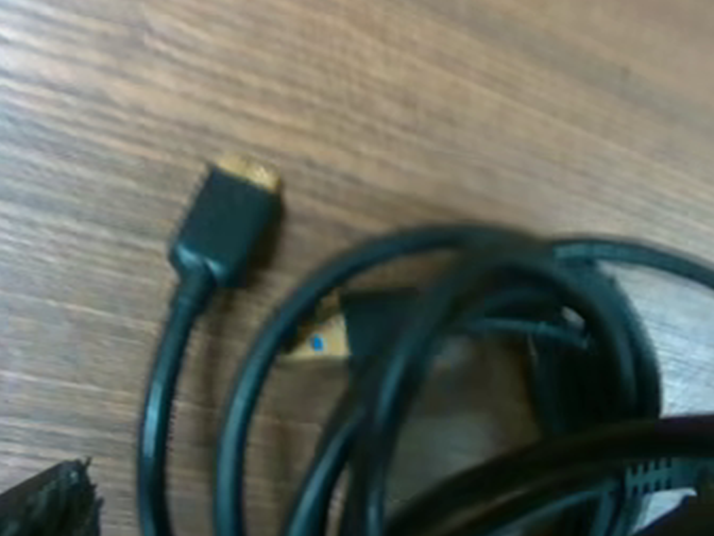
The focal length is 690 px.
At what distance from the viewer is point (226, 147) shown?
0.147 metres

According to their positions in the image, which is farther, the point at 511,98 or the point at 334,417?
the point at 511,98

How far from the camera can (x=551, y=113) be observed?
0.553 feet

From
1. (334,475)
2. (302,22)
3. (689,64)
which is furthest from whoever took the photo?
(689,64)

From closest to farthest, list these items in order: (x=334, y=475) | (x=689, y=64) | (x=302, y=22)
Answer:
(x=334, y=475) < (x=302, y=22) < (x=689, y=64)

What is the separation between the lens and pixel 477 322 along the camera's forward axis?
147mm

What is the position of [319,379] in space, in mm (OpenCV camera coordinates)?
(-8, 25, 155)

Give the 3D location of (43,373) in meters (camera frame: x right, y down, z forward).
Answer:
(-0.061, 0.020, 0.139)

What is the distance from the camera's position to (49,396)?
14.0cm

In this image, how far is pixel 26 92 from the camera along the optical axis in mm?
136

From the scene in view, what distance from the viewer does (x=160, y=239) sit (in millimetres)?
144

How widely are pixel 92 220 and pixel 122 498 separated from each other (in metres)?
0.057

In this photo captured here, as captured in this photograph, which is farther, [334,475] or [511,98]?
[511,98]

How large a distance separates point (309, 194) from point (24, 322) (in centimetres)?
6.1

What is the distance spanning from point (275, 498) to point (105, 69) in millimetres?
96

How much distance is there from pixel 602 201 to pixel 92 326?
0.124 m

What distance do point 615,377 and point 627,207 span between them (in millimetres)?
47

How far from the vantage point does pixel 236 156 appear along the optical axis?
0.485 feet

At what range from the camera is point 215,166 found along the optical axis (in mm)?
146

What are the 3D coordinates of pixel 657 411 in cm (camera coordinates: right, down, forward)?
(7.4, 3.5, 16.3)

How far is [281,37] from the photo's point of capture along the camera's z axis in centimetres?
14.9

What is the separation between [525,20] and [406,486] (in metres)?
0.116

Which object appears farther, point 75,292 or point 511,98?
point 511,98
